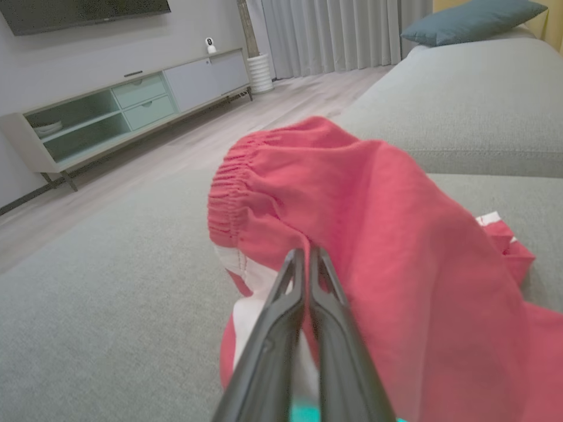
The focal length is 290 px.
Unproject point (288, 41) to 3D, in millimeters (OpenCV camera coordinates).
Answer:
(100, -2134, 3808)

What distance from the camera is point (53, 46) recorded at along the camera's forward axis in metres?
1.996

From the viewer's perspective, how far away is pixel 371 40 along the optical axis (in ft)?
10.932

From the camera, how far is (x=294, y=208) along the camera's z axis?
0.105m

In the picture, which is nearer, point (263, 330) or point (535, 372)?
point (263, 330)

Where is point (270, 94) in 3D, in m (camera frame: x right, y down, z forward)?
(-0.120, -1.288, 3.336)

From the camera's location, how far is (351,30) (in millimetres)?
3390

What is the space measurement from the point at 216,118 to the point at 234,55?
66.5cm

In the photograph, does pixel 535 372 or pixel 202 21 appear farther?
pixel 202 21

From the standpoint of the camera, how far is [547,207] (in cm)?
21.9

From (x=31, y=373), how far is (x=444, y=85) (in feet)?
2.695

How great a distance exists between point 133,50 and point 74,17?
0.446m

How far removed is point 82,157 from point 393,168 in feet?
7.300

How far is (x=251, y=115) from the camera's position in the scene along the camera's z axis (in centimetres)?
259.3

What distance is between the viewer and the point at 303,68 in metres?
3.900

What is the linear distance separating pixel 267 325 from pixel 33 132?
2.189 metres

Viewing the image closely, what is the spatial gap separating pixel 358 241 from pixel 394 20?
12.602 feet

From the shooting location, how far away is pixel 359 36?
3.370 meters

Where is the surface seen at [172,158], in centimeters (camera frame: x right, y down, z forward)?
(-72.1, -34.6, 201.7)

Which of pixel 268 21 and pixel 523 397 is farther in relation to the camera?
pixel 268 21

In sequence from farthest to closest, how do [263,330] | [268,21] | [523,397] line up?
[268,21], [523,397], [263,330]

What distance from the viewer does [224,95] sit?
286.3cm

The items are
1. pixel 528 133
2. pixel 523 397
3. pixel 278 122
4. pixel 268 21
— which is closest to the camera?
pixel 523 397
